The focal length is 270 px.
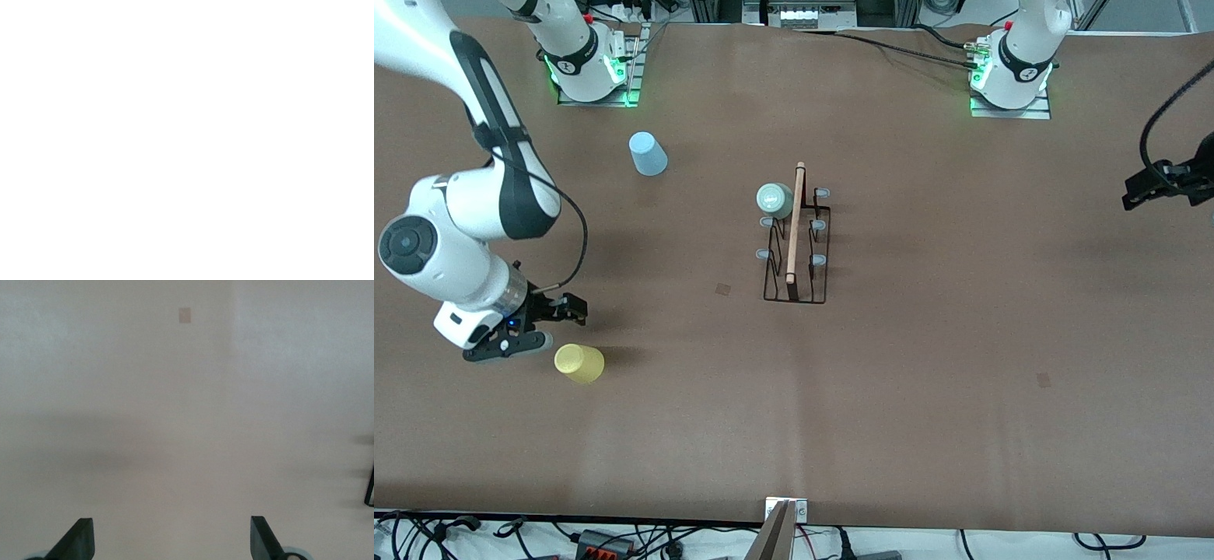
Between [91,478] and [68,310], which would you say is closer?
[68,310]

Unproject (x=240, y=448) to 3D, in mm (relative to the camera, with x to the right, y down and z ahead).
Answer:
(117, 61, 580)

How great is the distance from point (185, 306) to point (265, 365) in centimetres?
20.2

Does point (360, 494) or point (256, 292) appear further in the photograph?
point (360, 494)

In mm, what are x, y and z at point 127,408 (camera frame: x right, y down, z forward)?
(-126, -24, 566)

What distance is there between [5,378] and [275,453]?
595 millimetres

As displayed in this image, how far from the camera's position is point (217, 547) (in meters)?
0.621

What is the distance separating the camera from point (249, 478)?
592 millimetres

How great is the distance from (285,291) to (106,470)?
52.9 cm

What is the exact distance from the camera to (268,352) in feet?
1.789

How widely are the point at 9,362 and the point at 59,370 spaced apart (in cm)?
10.5

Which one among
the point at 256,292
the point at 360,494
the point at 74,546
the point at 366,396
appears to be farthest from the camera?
the point at 360,494

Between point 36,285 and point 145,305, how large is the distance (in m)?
0.217

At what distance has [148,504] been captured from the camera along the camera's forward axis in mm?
603

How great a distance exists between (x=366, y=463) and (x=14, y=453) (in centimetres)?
78.1

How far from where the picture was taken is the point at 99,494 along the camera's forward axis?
0.599 meters

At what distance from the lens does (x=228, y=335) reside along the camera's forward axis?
0.540 m

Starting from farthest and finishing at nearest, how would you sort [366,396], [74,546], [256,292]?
[366,396], [256,292], [74,546]

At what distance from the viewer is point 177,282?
1.712ft

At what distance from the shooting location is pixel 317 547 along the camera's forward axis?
0.621 meters

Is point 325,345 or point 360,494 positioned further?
point 360,494

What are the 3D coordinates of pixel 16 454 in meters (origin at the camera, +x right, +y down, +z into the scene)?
(-0.373, 0.076, 0.583)

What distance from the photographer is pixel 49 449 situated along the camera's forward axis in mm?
581
